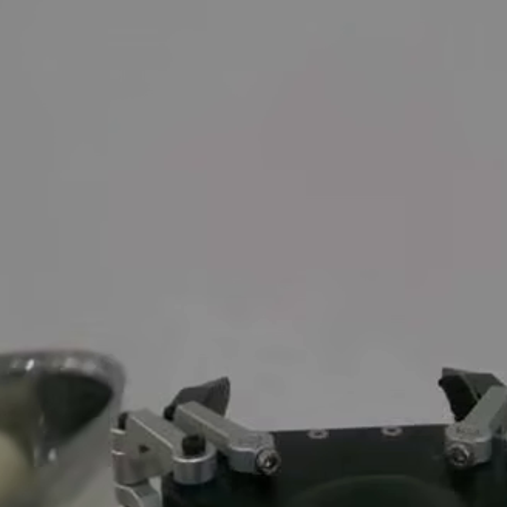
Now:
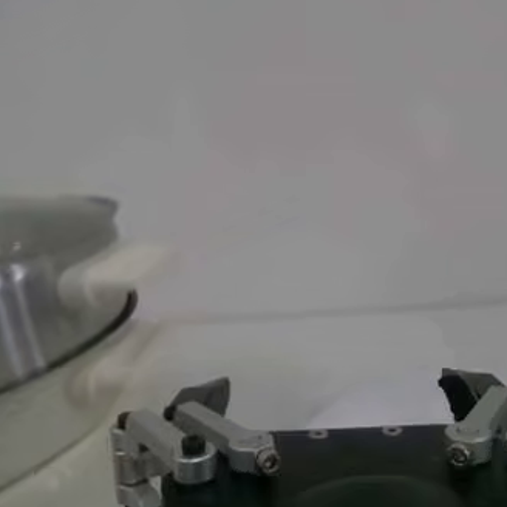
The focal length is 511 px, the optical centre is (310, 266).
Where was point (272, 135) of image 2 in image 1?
[373, 247]
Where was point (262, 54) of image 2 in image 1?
[358, 147]
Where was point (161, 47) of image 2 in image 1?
[235, 146]
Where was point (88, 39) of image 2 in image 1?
[155, 142]
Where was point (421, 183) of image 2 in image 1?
out of view
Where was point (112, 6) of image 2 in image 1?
[180, 104]
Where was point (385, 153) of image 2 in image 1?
out of view
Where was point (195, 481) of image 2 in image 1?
on the gripper
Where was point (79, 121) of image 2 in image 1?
[144, 235]
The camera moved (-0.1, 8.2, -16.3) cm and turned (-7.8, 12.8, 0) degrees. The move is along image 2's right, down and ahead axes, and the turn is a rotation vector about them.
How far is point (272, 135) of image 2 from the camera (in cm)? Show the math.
Same point in image 1: (373, 247)
Lens distortion: small
Without the rotation = (373, 247) rotated by (7.8, -12.8, 0) degrees = (258, 176)
Disparity in y = 176 − 135 = 41 px
Pixels from centre = 176 − 266 = -90 px
Depth = (focal length × move down − pixels from centre × move ahead) / disparity = (511 × 8.2 − (-90) × (-16.3)) / 41 = (4190.2 − 1467) / 41 = 2723.2 / 41 = 66.4 cm
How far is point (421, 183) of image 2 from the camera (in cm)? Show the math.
Same point in image 1: out of view, so can't triangulate
Depth ≈ 67.8 cm
